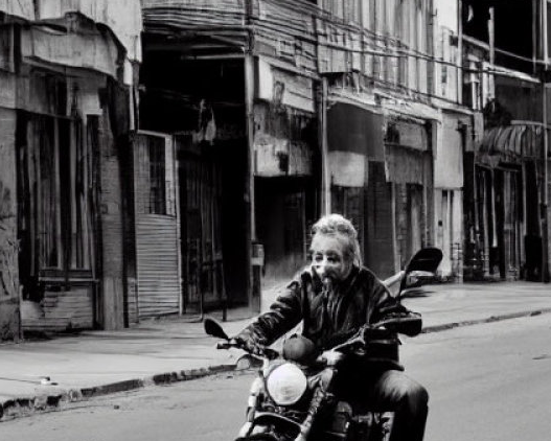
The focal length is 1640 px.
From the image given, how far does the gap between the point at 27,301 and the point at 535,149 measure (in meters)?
31.6

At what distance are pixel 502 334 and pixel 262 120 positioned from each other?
7.89 m

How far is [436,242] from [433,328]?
18149mm

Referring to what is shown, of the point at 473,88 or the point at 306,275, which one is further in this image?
the point at 473,88

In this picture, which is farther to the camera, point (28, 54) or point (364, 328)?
point (28, 54)

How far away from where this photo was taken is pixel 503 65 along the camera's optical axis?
54.7 meters

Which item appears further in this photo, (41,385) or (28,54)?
(28,54)

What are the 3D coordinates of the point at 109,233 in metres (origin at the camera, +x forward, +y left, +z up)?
(25.47, 2.56, -0.20)

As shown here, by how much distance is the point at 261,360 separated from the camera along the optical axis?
711 cm

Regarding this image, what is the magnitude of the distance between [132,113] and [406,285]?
1874cm

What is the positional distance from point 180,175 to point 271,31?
4.25 meters

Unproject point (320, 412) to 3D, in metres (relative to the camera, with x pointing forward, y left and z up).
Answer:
(6.98, -0.19, -0.82)

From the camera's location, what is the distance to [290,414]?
22.8ft

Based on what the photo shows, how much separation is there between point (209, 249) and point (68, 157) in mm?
6381

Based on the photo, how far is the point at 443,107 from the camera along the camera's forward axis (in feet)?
146

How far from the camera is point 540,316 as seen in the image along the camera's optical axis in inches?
1236

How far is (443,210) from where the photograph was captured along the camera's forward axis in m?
44.3

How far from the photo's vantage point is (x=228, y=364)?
60.0 feet

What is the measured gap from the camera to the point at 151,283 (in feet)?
88.8

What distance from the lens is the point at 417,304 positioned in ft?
111

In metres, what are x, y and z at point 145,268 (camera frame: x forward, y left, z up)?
(26.81, 2.11, -0.77)

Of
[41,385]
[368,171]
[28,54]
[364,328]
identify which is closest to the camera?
[364,328]

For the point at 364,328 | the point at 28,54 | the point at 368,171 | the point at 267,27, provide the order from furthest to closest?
the point at 368,171 → the point at 267,27 → the point at 28,54 → the point at 364,328
